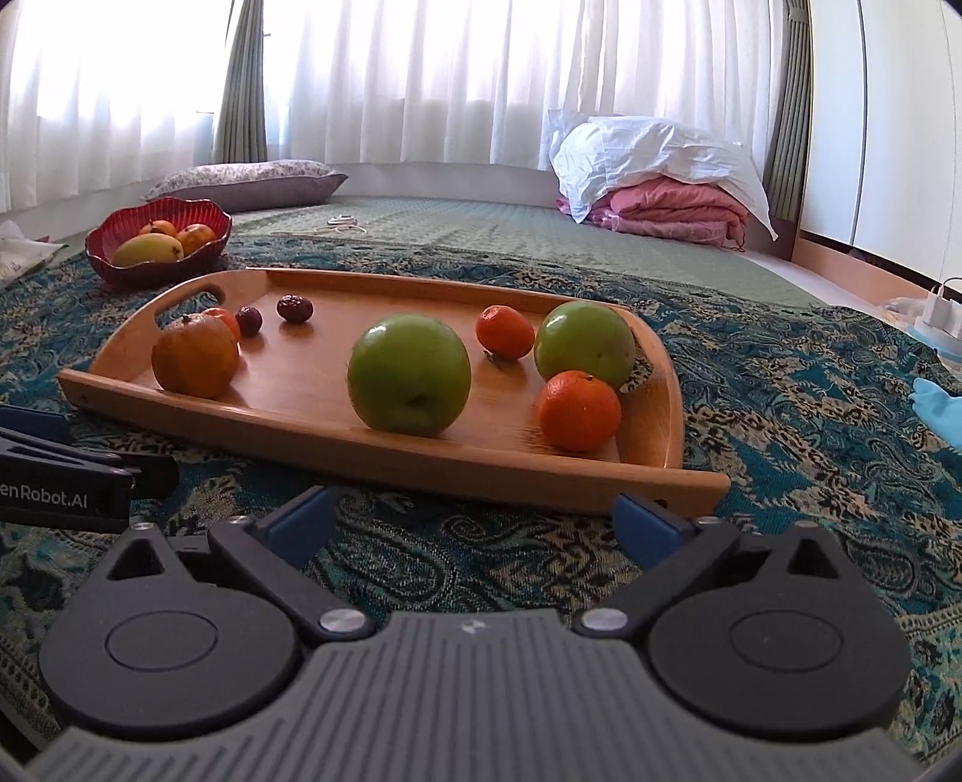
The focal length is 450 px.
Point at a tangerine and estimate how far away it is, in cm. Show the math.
Pixel: (579, 411)
Edge pixels: (539, 396), (616, 431)
Apparent size = sqrt((616 - 539)^2 + (431 - 396)^2) = 85 px
Actual size ≈ 4.0 cm
Depth = focal length * actual size / apparent size = 450 * 4.0 / 85 = 21.2 cm
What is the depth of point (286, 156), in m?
1.59
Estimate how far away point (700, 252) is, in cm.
106.0
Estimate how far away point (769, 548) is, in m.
0.07
